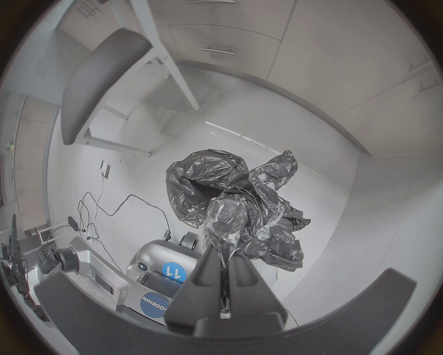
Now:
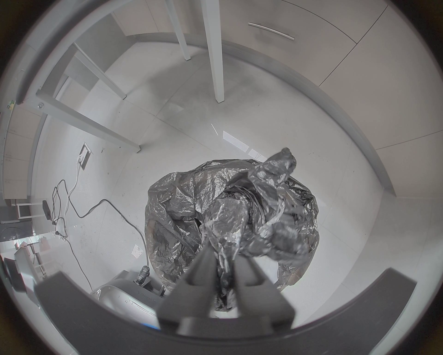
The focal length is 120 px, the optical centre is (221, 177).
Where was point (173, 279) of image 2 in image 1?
[182, 213]
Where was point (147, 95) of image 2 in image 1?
[144, 114]
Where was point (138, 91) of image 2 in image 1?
[136, 112]
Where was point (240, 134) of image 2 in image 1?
[215, 130]
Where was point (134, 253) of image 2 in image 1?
[158, 227]
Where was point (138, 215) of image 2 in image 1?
[158, 198]
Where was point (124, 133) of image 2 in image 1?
[135, 145]
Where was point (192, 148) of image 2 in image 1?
[185, 146]
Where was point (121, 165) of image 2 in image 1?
[138, 167]
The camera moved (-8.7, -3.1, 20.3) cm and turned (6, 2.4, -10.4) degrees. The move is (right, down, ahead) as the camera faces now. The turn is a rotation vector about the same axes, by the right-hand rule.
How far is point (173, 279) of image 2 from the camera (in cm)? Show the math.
Match in image 1: (182, 213)
Lens distortion: too large to triangulate
Estimated depth ≈ 14.0 cm
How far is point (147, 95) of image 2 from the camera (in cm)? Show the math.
Match in image 1: (144, 114)
Lens distortion: too large to triangulate
Estimated depth ≈ 42.0 cm
